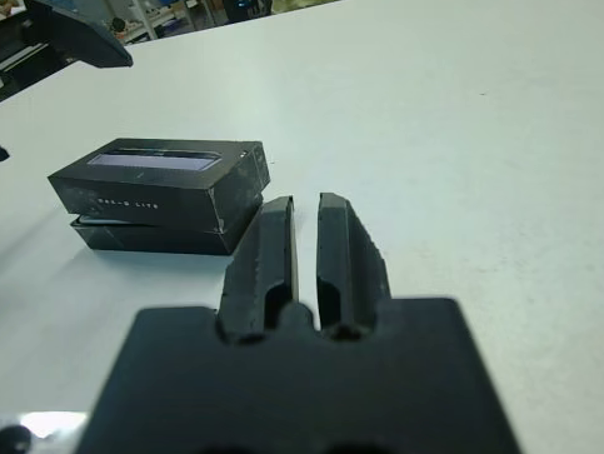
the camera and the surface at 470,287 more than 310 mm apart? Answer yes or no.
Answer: no
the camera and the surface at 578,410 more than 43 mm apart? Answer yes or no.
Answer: yes
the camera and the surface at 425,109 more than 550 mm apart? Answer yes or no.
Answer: no
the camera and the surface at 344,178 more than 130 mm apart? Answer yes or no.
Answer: yes
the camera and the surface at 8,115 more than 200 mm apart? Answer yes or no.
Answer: yes
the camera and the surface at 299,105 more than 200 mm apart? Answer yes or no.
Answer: yes
